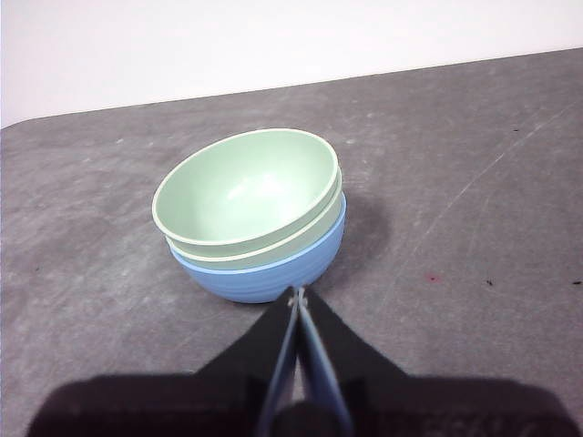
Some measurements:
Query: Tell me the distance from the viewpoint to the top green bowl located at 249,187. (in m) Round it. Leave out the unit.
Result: 0.37
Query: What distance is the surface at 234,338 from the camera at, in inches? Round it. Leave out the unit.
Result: 11
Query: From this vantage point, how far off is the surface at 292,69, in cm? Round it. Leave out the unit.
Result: 75
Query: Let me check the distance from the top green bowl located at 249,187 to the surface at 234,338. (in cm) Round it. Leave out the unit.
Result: 14
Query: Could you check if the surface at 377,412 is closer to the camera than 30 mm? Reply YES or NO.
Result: NO
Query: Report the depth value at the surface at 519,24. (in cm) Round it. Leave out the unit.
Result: 64
